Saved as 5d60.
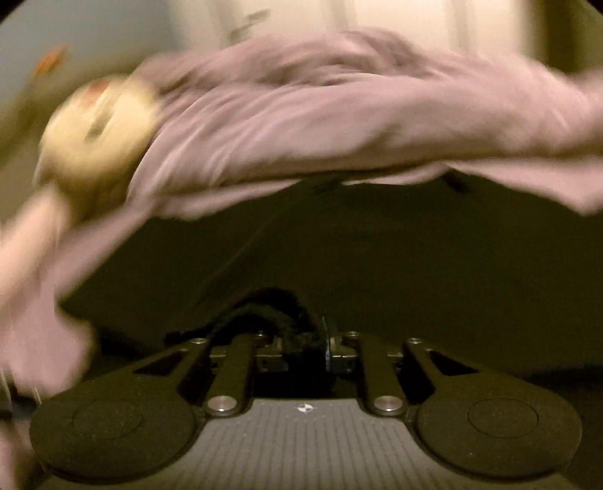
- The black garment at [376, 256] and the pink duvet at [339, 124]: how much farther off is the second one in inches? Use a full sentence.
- Measured from the camera, the pink duvet at [339, 124] sits behind the black garment at [376, 256] by 5.2 inches.
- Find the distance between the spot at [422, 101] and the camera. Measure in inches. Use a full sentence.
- The z-distance from the camera to the spot at [422, 101] is 12.9 inches.
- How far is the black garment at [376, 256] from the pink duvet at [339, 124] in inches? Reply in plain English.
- Straight-line distance, the black garment at [376, 256] to the pink duvet at [339, 124]: 9.0 inches.
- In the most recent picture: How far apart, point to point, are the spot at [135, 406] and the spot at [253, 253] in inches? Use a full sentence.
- The estimated distance from the spot at [253, 253] to the spot at [135, 406] is 8.9 inches.
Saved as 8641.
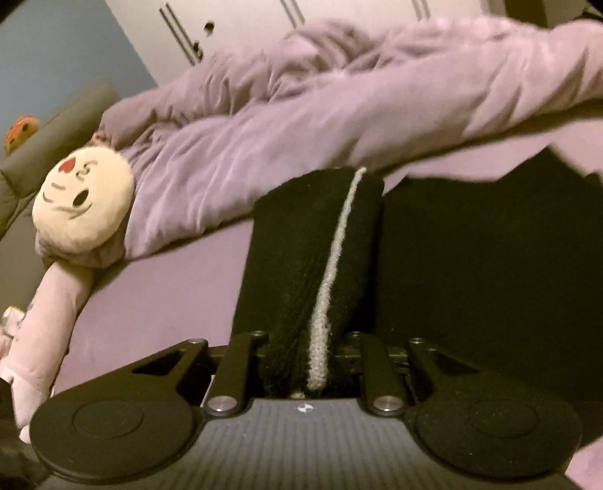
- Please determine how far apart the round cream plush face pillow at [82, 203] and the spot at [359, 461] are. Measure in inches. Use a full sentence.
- The real-world distance between the round cream plush face pillow at [82, 203] and the spot at [359, 461] is approximately 25.5 inches.
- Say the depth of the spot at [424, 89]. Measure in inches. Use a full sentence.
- The image puts the spot at [424, 89] at a depth of 12.4 inches.
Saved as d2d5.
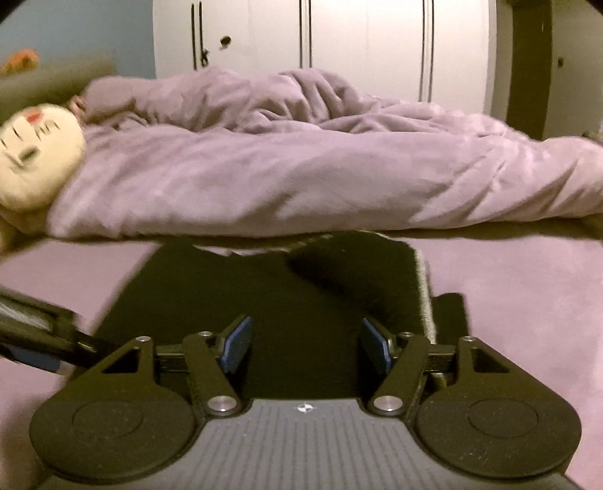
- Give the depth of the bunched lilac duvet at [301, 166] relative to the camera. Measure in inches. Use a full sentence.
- In this image, the depth of the bunched lilac duvet at [301, 166] is roughly 13.7 inches.
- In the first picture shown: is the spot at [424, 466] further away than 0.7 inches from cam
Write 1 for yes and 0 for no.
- 1
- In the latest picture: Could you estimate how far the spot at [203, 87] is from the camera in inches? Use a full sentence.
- The camera is separated from the spot at [203, 87] by 24.7 inches.
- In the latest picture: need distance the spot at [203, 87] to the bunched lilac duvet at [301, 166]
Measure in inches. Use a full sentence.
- The spot at [203, 87] and the bunched lilac duvet at [301, 166] sit about 20.3 inches from each other.
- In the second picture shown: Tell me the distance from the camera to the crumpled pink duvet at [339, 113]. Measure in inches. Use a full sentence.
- Measured from the camera, the crumpled pink duvet at [339, 113] is 14.3 inches away.
